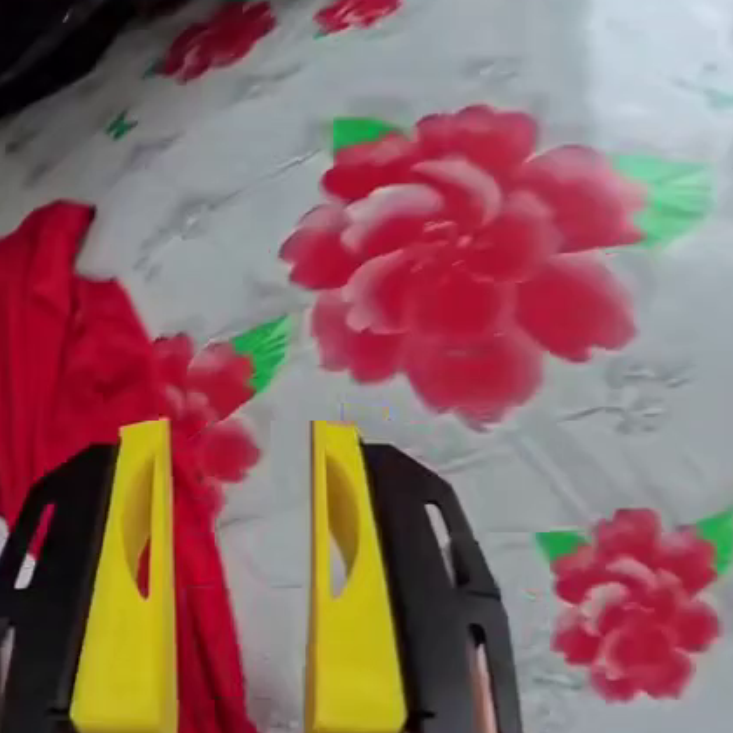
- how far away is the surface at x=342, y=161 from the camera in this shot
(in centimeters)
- 31.5 centimeters
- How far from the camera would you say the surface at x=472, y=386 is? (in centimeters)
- 23.7 centimeters
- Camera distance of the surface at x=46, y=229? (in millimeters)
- 369 millimeters
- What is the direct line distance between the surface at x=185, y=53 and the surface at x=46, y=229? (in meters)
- 0.247 meters
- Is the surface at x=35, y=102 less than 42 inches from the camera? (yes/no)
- yes
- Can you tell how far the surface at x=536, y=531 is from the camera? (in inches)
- 8.0 inches
